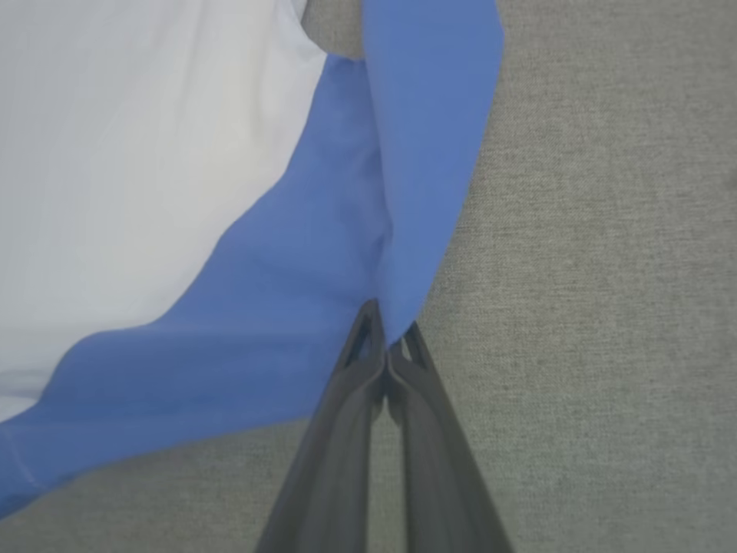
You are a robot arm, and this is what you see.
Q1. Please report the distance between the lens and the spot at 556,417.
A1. About 13.5 centimeters.

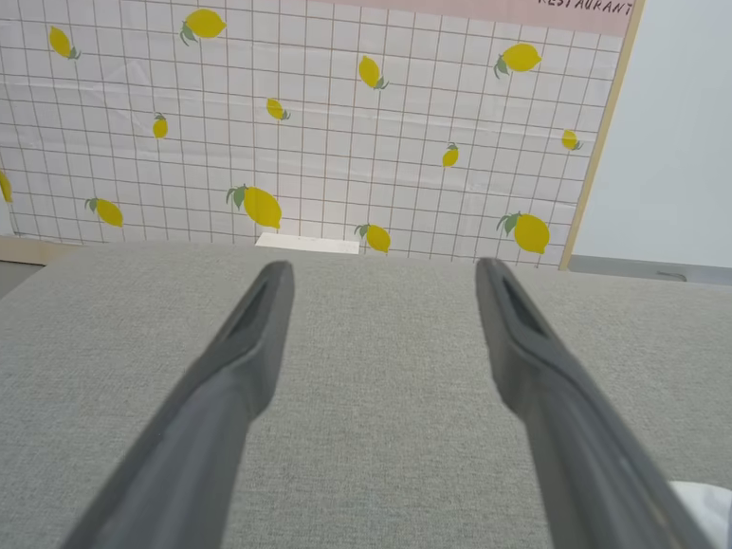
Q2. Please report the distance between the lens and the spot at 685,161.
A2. About 109.3 centimeters.

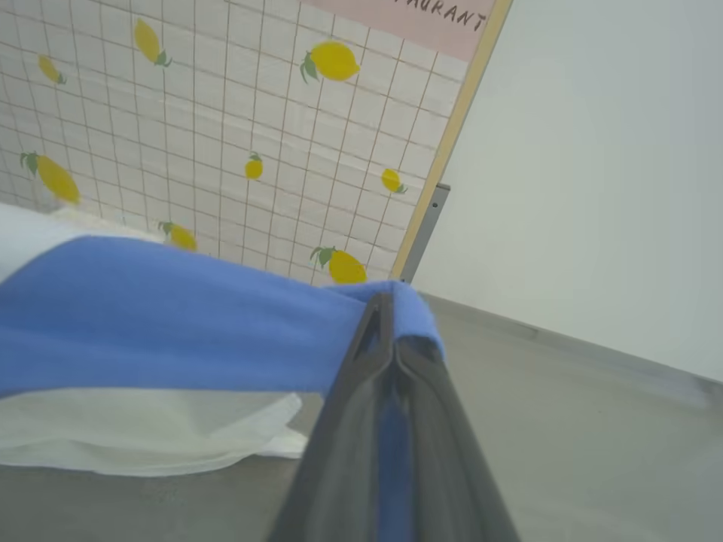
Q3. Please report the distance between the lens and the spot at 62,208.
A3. About 77.4 centimeters.

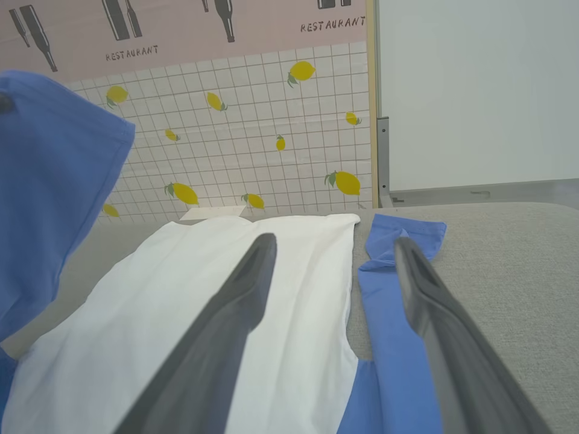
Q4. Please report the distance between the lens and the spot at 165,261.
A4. About 42.5 centimeters.

